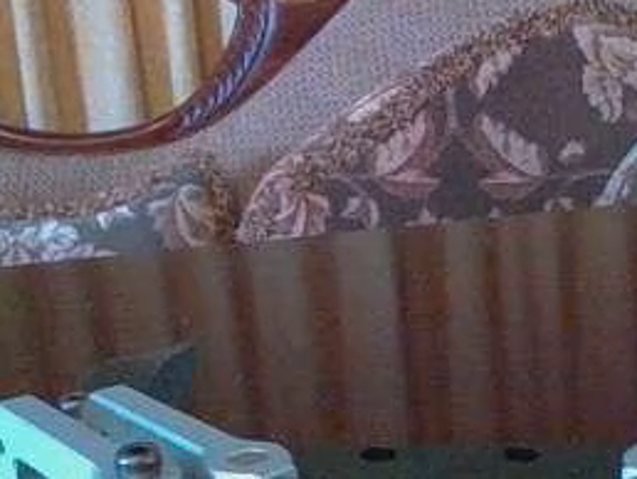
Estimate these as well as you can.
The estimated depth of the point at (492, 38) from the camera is 1.4 m.
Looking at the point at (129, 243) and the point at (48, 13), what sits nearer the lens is the point at (129, 243).
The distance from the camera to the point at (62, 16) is 2.2 m.
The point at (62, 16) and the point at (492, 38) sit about 1.2 m from each other.
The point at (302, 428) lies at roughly 0.3 m from the camera.
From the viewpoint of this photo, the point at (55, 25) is 2.2 m away.
